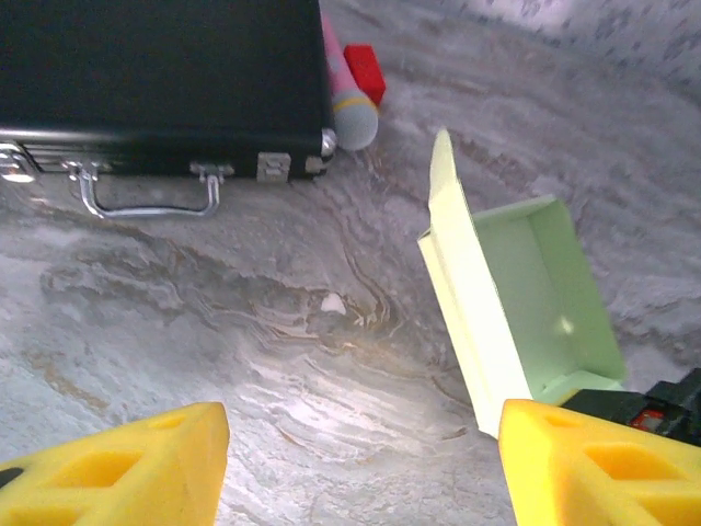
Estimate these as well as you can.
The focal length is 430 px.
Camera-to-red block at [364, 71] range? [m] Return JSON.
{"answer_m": 0.442}
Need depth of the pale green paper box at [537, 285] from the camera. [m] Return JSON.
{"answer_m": 0.347}
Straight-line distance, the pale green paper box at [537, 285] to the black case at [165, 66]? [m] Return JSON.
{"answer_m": 0.348}
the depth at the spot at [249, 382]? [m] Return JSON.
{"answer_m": 0.333}
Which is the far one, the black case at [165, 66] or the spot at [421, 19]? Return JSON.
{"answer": "spot at [421, 19]"}
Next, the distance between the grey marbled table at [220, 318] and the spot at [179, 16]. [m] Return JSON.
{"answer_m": 0.260}
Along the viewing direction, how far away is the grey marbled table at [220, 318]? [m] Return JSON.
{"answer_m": 0.346}
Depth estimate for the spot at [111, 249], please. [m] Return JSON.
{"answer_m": 0.345}
